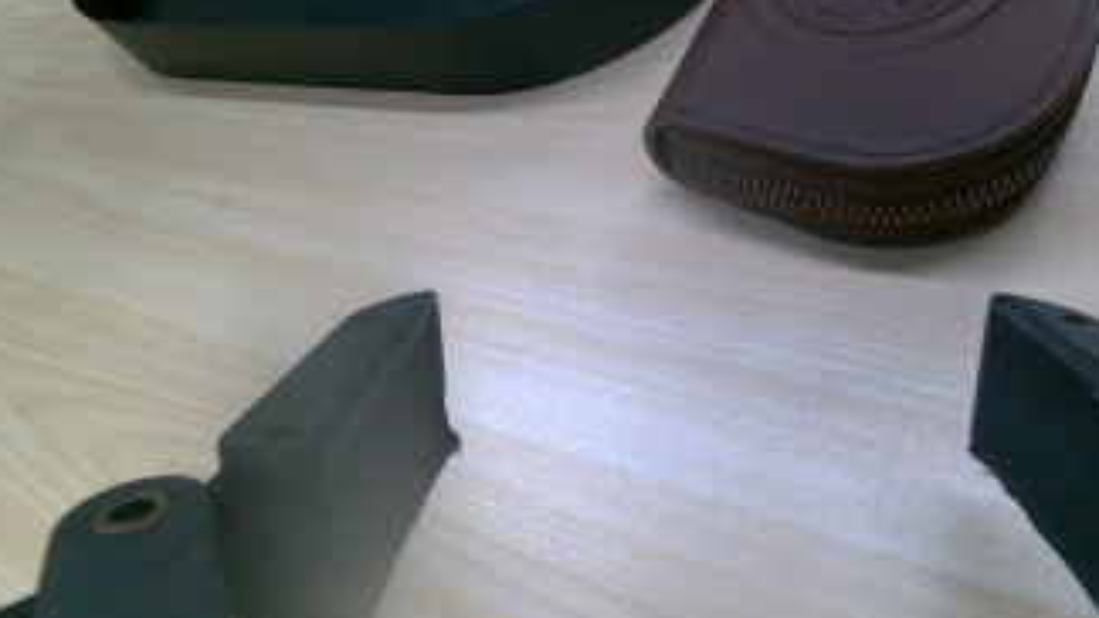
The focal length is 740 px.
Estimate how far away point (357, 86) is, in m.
0.246
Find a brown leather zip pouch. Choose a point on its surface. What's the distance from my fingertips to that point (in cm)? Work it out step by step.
Where the fingertips would meet: at (701, 331), depth ≈ 11.2 cm
Brown leather zip pouch: at (876, 89), depth ≈ 14.9 cm
Forward = object depth − fingertip depth = 14.9 − 11.2 = 3.7 cm
Right of the fingertips ≈ 3.8 cm
Down from the fingertips ≈ -4.7 cm
Straight-line distance = √(forward² + right² + down²) = √(3.7² + 3.8² + (-4.7)²) = 7.1 cm
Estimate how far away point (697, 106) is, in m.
0.162
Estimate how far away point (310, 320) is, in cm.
20.0
